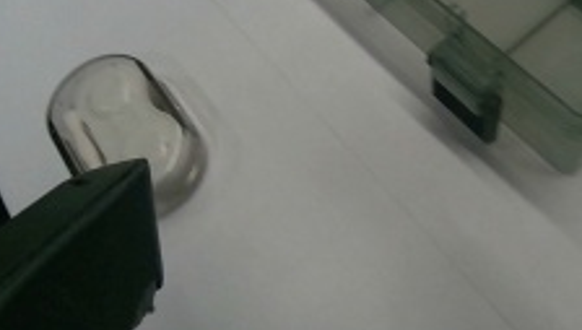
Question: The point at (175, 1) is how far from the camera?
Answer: 9.6 inches

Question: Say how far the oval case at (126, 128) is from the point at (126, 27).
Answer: 2.6 inches

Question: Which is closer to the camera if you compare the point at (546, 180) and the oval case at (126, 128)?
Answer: the point at (546, 180)

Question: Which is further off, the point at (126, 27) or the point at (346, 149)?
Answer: the point at (126, 27)

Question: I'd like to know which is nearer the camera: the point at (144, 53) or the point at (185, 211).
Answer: the point at (185, 211)

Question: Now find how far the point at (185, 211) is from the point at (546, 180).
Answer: 4.7 inches

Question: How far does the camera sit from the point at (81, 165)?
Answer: 7.9 inches

